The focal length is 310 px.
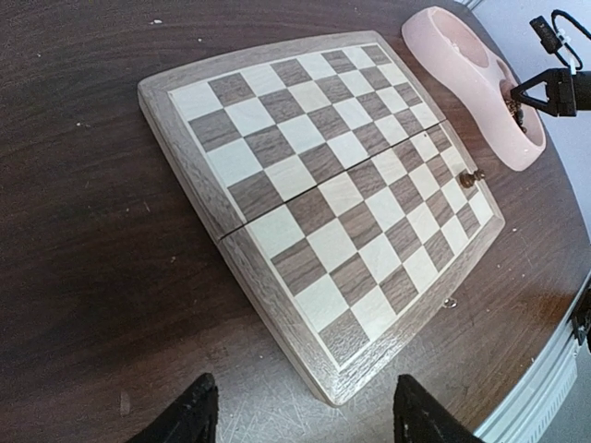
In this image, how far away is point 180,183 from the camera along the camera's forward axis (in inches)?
8.34

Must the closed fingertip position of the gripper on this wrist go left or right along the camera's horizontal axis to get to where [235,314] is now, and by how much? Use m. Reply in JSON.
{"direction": "left", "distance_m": 0.050}

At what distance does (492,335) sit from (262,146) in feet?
1.040

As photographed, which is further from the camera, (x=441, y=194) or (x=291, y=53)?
(x=441, y=194)

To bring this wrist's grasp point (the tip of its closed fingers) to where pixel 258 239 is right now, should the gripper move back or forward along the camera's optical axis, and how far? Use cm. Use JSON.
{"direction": "forward", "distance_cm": 11.0}

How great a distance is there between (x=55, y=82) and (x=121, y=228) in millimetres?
161

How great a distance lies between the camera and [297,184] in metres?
0.226

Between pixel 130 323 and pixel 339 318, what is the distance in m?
0.144

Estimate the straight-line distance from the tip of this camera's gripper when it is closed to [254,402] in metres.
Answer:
0.130

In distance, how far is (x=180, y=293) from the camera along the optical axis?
199 millimetres

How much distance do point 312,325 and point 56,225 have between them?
0.197m

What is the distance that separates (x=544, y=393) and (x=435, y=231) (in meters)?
0.335

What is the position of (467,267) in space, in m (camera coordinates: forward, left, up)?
(0.274, -0.159, -0.035)

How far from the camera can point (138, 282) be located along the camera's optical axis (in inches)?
7.49

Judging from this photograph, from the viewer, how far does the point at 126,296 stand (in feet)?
0.606

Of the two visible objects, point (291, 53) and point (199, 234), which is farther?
point (291, 53)

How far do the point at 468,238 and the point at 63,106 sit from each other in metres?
0.397

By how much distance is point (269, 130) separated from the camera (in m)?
0.229

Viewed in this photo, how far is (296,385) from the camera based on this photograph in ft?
0.693

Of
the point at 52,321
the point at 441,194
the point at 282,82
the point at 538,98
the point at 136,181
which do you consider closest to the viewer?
the point at 52,321

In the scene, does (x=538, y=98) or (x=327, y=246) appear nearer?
(x=327, y=246)

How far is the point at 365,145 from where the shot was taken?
0.261 meters

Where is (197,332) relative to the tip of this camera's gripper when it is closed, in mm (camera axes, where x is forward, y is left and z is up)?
(104, 74, -17)

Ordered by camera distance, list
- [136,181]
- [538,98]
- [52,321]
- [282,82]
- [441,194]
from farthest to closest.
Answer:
[538,98], [441,194], [282,82], [136,181], [52,321]

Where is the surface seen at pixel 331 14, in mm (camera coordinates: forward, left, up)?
(343, -36, 287)

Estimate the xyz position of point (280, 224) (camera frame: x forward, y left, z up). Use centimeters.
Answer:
(21.2, 1.6, 0.4)

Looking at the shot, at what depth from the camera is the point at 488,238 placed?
29.8cm
